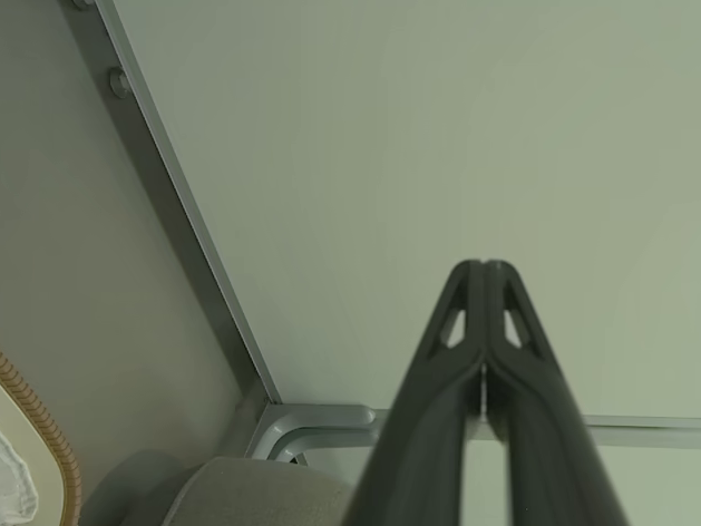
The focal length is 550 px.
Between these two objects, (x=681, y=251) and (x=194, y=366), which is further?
(x=194, y=366)

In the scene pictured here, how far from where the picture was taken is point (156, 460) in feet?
2.641

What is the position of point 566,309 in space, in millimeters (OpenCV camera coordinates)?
(289, 62, 692)

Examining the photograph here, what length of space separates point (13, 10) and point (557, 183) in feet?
1.938

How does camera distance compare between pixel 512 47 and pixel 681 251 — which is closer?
pixel 512 47

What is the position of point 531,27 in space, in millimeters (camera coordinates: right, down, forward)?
(173, -230, 496)

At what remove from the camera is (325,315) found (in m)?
0.813

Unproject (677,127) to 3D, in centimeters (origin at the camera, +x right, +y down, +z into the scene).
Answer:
(33.7, -14.2, 50.5)

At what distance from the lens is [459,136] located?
58.8cm

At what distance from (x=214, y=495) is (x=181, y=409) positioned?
20.8 cm

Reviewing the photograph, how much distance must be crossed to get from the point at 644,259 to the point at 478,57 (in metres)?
0.319

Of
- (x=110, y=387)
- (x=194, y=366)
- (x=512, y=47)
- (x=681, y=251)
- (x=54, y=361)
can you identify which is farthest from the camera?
(x=194, y=366)

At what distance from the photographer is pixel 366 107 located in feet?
1.963

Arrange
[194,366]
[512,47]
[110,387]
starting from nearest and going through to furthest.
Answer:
[512,47], [110,387], [194,366]

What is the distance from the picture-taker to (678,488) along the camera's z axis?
0.856m

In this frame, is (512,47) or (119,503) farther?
(119,503)

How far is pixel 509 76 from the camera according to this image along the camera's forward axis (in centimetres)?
53.1

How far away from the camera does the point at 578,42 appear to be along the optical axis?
49.0 cm

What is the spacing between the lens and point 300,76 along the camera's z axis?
0.598m

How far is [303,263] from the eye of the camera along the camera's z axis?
2.503 feet

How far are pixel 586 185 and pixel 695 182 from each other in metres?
0.119

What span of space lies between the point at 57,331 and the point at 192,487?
0.232 metres

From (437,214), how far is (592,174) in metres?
0.189
